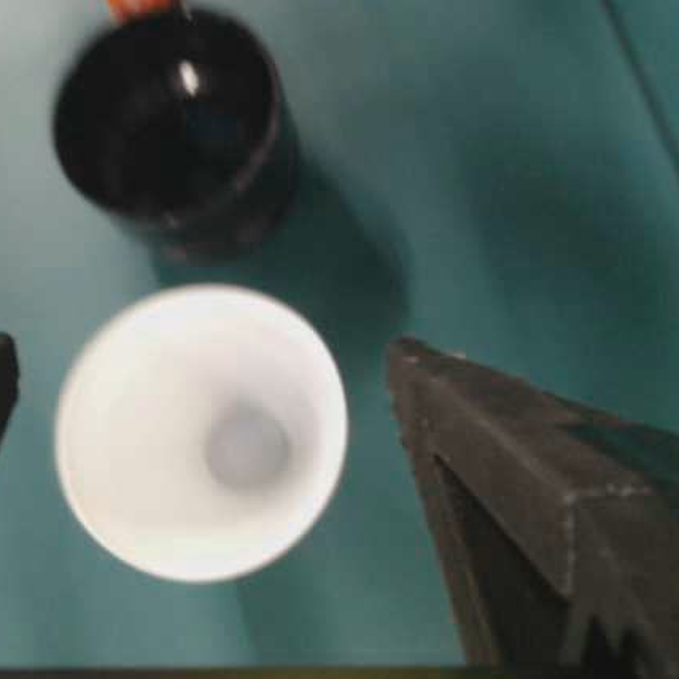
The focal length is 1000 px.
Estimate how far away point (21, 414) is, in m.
0.356
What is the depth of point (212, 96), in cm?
34.7
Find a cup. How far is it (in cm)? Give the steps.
Location: (202, 406)
Endpoints: (56, 433), (345, 433)
Apparent size = 345 - 56 = 289 px
Physical size ≈ 9.1 cm
Depth = focal length · physical size / apparent size = 1000 · 9.1 / 289 = 31.5 cm
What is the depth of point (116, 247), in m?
0.361
